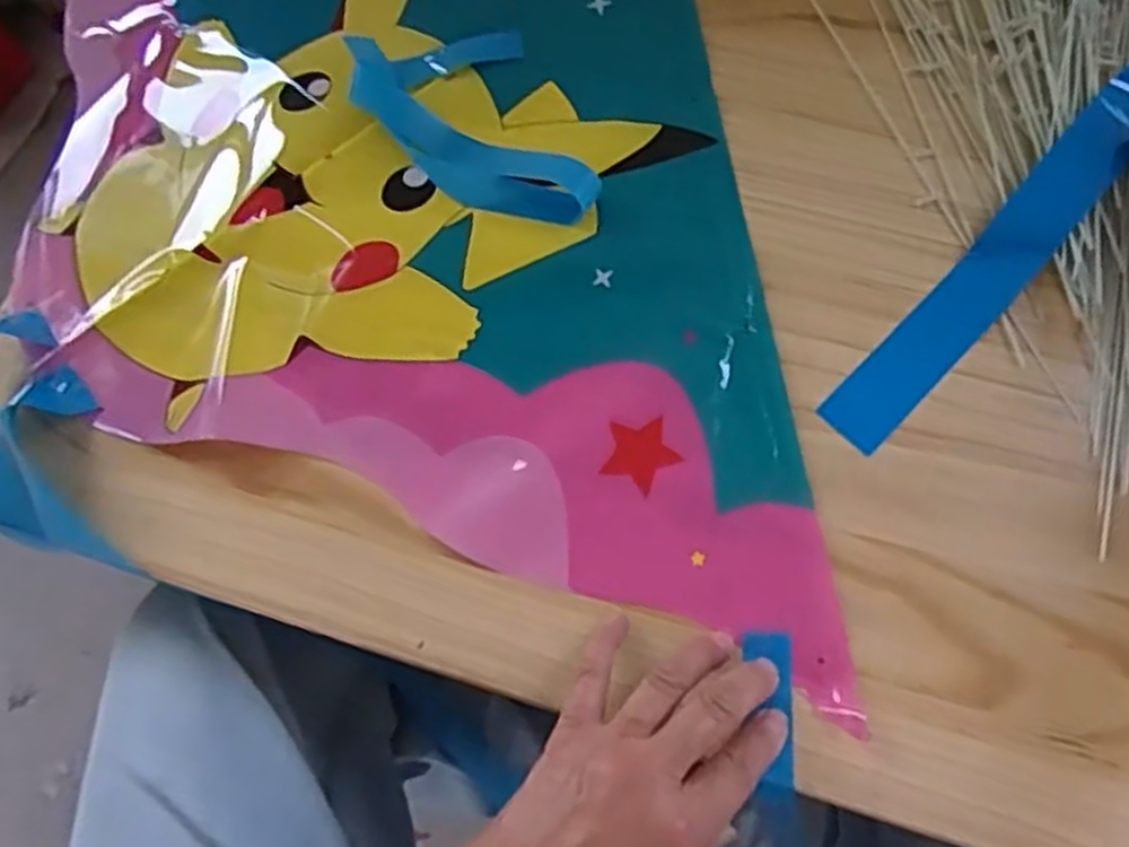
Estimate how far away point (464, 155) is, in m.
0.576
